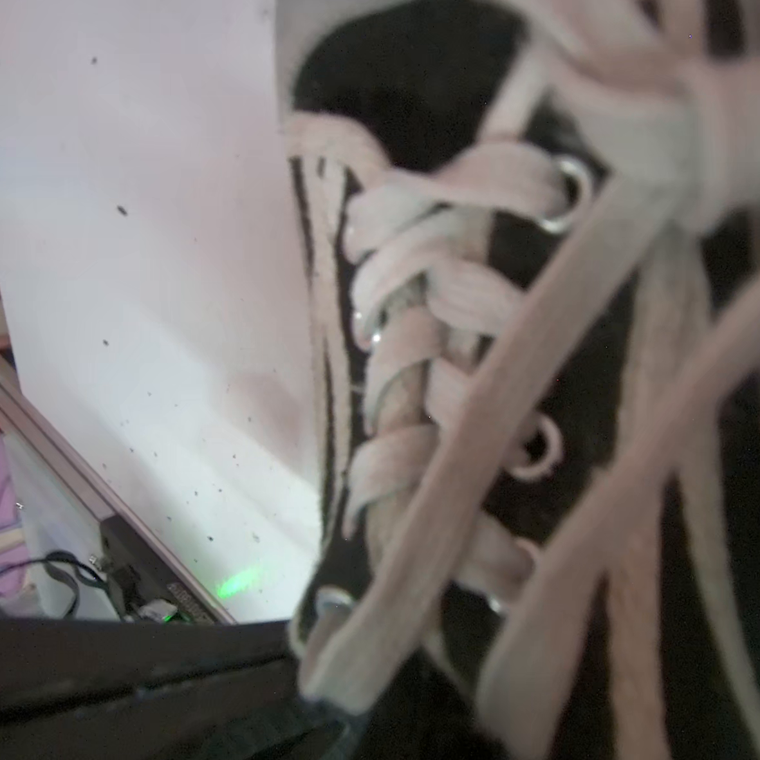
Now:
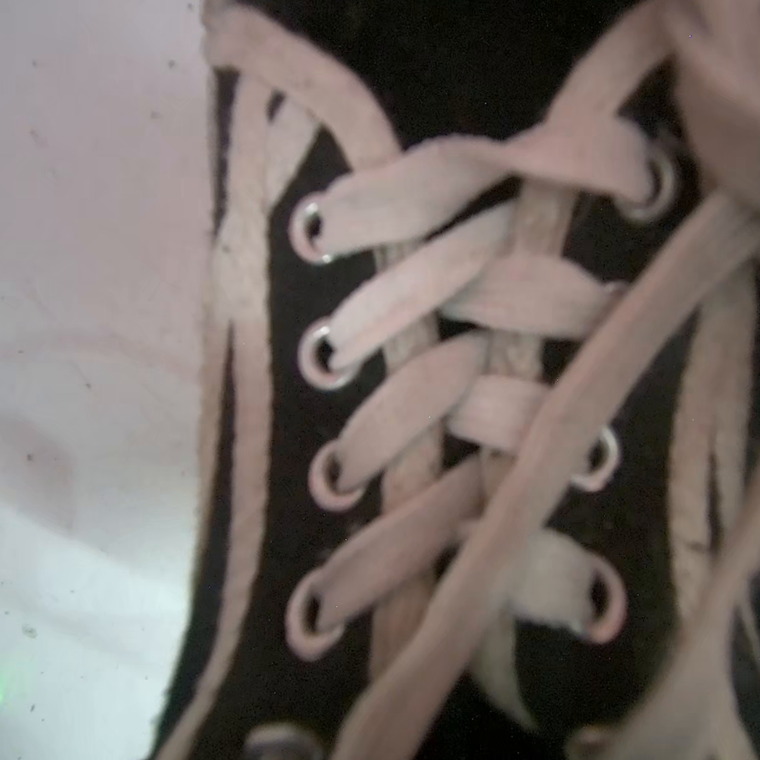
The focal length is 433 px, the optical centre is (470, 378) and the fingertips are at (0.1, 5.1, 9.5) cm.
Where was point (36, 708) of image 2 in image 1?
[262, 592]
